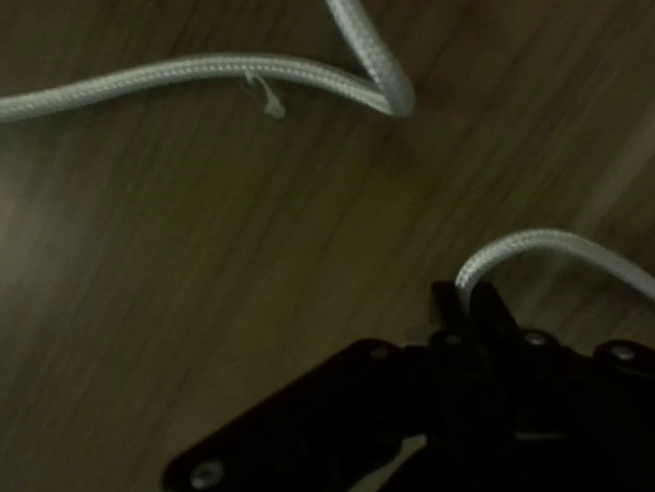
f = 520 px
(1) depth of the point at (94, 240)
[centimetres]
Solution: It's roughly 18.0 centimetres from the lens.
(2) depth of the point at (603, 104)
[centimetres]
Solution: It's roughly 15.9 centimetres from the lens.
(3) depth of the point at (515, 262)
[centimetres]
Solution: It's roughly 17.6 centimetres from the lens.
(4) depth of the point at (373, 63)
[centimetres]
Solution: It's roughly 14.9 centimetres from the lens.
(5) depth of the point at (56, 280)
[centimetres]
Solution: It's roughly 18.5 centimetres from the lens.
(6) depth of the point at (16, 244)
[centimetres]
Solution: It's roughly 18.2 centimetres from the lens.
